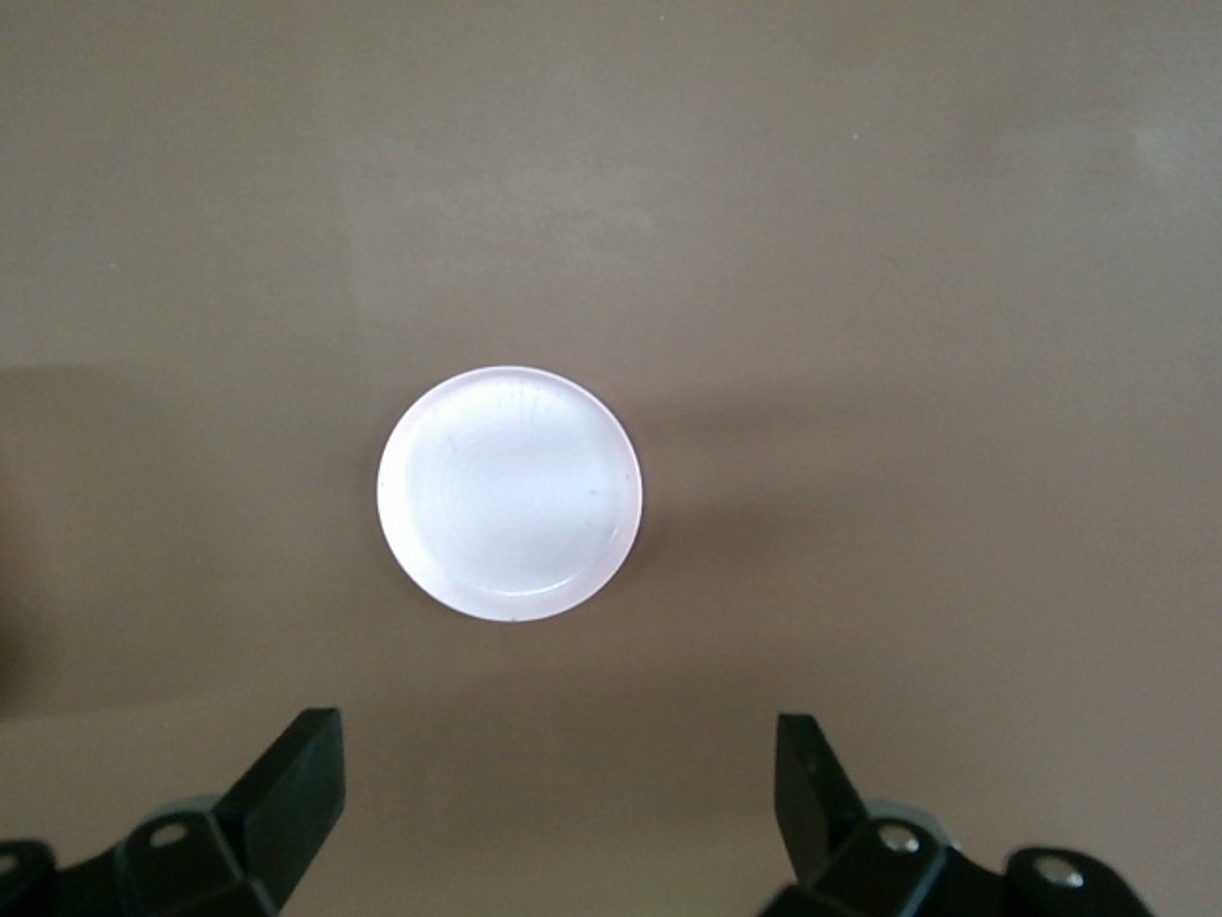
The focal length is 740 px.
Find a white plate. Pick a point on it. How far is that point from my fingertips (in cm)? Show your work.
Where the fingertips would meet: pixel (567, 731), depth ≈ 16.4 cm
White plate: pixel (510, 472), depth ≈ 53.1 cm
Forward = object depth - fingertip depth = 53.1 - 16.4 = 36.7 cm
Right of the fingertips ≈ -6.4 cm
Down from the fingertips ≈ -5.2 cm
Distance = sqrt(forward^2 + right^2 + down^2) = sqrt(36.7^2 + (-6.4)^2 + (-5.2)^2) = 37.6 cm
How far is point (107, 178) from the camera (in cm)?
48.1
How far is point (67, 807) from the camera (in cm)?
57.2
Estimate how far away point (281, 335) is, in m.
0.506
